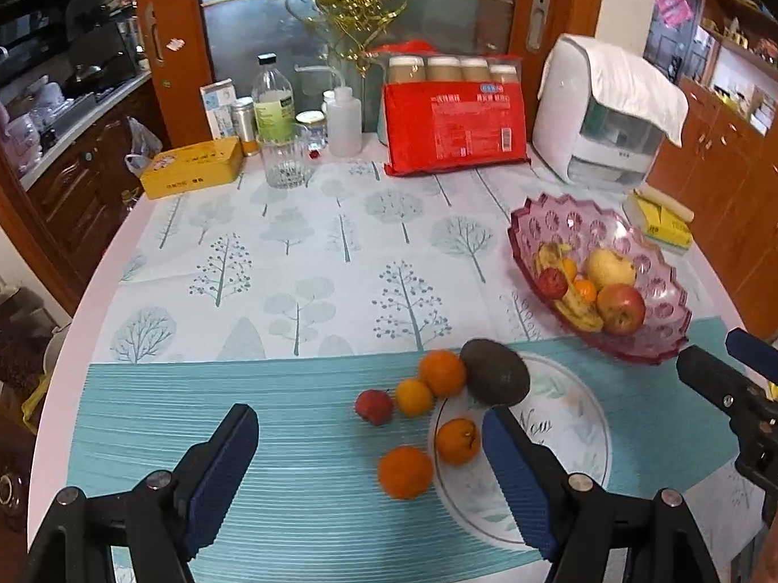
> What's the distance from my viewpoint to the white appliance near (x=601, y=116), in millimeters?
431
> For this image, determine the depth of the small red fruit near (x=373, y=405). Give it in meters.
0.290
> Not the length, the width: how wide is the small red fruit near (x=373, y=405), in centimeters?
3.5
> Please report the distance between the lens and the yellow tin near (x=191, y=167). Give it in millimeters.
508
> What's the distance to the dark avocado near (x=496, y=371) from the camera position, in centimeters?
28.9
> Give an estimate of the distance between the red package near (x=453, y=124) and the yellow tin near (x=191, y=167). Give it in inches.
17.5
